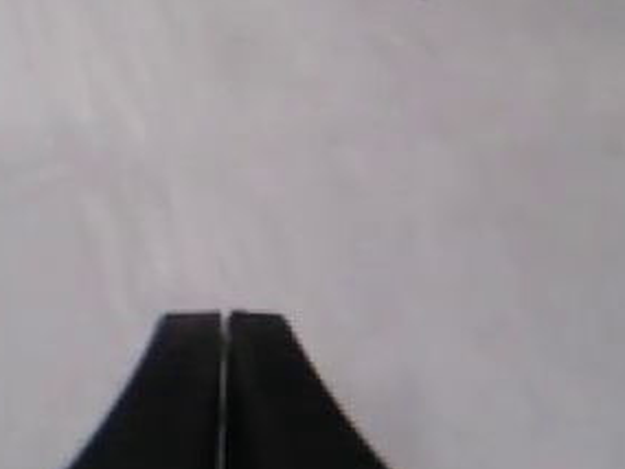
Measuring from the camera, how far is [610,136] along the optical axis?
0.360 metres

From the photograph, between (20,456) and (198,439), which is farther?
(20,456)

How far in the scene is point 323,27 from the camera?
35.3 centimetres

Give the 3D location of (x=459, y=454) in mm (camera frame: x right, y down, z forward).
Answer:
(38, 57, 300)

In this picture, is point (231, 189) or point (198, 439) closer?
point (198, 439)

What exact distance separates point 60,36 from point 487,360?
0.521 ft

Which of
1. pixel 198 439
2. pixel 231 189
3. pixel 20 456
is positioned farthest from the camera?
pixel 231 189

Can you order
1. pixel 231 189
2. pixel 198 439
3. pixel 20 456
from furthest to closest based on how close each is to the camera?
pixel 231 189, pixel 20 456, pixel 198 439

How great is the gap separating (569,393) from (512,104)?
0.095 meters

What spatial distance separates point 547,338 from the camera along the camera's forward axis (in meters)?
0.322

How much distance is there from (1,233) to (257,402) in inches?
8.44

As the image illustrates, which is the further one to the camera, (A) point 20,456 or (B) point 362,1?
(B) point 362,1

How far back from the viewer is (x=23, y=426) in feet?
0.902

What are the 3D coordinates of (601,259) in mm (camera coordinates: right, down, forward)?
(86, 7, 338)

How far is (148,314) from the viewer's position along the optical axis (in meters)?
0.295

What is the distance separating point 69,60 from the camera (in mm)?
324

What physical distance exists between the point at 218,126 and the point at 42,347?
86 millimetres

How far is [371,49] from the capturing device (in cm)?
35.4

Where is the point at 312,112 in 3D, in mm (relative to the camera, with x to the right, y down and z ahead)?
(0, -38, 337)

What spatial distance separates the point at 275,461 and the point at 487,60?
29.2 cm

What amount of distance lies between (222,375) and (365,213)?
0.225 meters

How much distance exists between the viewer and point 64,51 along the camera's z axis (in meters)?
0.325

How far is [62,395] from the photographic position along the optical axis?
28.0cm
